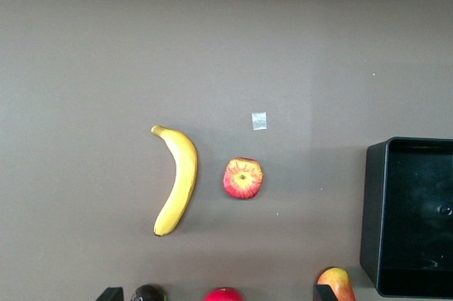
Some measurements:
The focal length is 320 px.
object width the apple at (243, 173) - 61mm
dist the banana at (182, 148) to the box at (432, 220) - 460mm
